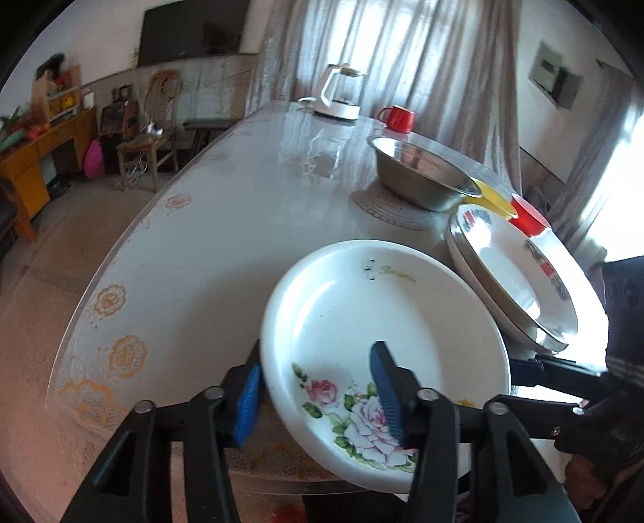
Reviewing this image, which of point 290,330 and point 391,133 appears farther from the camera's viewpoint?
point 391,133

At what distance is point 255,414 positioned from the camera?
8.5 centimetres

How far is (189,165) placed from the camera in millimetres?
255

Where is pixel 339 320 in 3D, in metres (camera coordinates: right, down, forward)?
(0.012, 0.023, 0.144)

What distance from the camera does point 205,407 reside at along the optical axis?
0.221ft

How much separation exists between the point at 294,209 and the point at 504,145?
86.80 inches

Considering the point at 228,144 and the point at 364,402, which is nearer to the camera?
the point at 364,402

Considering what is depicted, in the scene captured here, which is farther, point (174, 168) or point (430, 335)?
point (174, 168)

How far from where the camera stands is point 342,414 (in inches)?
4.23

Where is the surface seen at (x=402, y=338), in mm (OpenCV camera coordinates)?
(51, 36, 145)

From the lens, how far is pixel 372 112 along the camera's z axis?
5.035 ft

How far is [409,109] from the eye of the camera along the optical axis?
145.9 centimetres

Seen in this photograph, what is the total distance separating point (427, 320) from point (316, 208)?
0.15 m

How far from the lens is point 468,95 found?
1205 mm

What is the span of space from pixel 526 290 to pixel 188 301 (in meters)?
0.35

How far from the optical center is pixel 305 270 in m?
0.14

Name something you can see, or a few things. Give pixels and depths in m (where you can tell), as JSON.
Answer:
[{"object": "red bowl", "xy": [529, 217]}, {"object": "white rose-pattern plate", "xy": [387, 322], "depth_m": 0.150}, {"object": "steel bowl", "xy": [423, 177], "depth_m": 0.234}, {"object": "kettle", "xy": [340, 97]}]

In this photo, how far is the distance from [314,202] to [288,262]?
0.09 m
